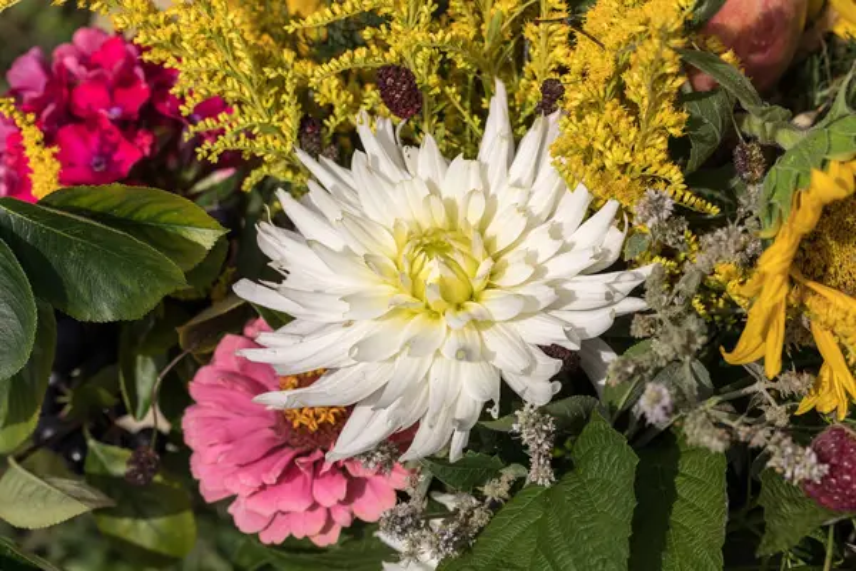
Question: Which of the two, the pink zinnia flower @ x=277, y=453 or the white chrysanthemum flower @ x=438, y=283, is further from the camera?
[A] the white chrysanthemum flower [B] the pink zinnia flower
Answer: [B]

Question: Any idea how wide the pink zinnia flower @ x=277, y=453 is?
[A] 16 cm [B] 7 cm [C] 2 cm [D] 3 cm
Answer: [B]

Question: To pick up the white chrysanthemum flower @ x=438, y=283, how wide is it across?
[A] 7 cm [B] 11 cm
Answer: [B]

Question: How far is the serrated green leaf @ x=146, y=219 from me, looking through this camera?
[A] 48 cm [B] 18 cm [C] 11 cm [D] 29 cm
Answer: [A]

